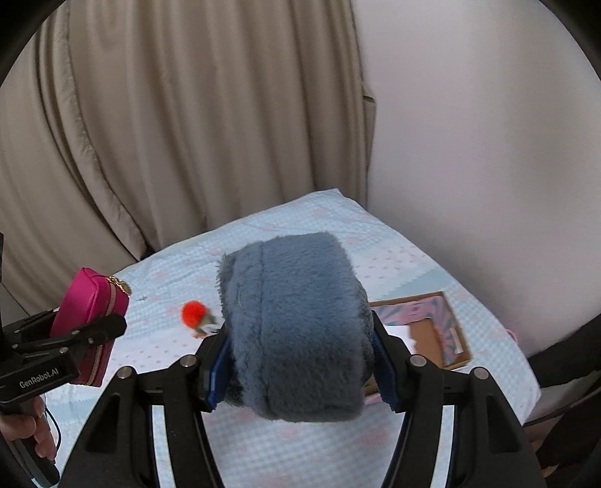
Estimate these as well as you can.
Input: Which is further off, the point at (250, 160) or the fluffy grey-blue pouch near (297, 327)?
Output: The point at (250, 160)
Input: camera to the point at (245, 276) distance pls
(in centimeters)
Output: About 9.4 centimeters
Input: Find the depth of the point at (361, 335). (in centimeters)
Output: About 7.8 centimeters
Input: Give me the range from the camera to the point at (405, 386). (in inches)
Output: About 2.5 inches
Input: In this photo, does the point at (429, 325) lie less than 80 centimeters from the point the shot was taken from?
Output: Yep
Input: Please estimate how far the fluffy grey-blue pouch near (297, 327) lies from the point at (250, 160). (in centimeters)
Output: About 84.0 centimeters
